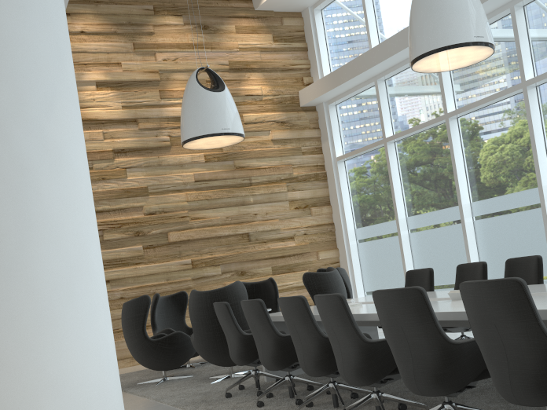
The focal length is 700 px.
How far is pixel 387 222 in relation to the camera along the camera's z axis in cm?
1239

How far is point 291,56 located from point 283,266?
406cm

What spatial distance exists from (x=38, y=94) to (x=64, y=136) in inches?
7.7

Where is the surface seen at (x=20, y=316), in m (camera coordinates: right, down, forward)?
(-1.01, 0.44, 2.80)

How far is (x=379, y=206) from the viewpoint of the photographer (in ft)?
41.2

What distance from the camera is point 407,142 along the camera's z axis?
38.6 ft

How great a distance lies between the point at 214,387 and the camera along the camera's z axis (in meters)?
7.70

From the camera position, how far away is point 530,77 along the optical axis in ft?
30.4

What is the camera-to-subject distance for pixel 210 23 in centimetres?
1316

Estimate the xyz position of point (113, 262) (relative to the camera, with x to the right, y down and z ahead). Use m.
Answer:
(-2.69, 0.98, 11.86)

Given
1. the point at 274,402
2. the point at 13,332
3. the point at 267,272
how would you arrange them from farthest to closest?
the point at 267,272 → the point at 274,402 → the point at 13,332

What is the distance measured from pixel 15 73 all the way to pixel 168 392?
5611mm

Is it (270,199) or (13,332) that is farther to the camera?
(270,199)

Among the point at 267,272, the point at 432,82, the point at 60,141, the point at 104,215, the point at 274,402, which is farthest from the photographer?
the point at 267,272

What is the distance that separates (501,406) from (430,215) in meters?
6.91

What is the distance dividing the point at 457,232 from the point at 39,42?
28.8 feet

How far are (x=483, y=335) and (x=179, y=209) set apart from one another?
9.30m

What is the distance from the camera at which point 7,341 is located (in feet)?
9.14

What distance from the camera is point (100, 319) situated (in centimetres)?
303

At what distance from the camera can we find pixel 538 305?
4.03m

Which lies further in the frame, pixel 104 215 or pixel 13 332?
pixel 104 215

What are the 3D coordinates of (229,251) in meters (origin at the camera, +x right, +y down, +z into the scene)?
(-0.80, 0.85, 12.62)

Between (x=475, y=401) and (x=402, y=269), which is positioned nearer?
(x=475, y=401)
